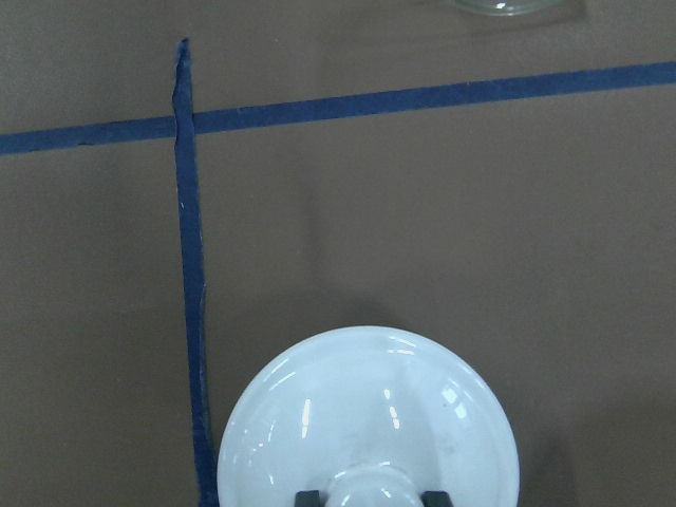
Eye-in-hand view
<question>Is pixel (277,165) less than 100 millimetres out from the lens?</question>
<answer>no</answer>
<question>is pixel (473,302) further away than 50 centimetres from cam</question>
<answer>no</answer>
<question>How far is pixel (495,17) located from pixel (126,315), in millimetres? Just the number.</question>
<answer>211</answer>
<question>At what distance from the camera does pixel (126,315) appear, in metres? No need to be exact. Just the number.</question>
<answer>0.22</answer>
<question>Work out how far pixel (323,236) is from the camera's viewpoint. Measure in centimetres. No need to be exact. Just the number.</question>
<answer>22</answer>
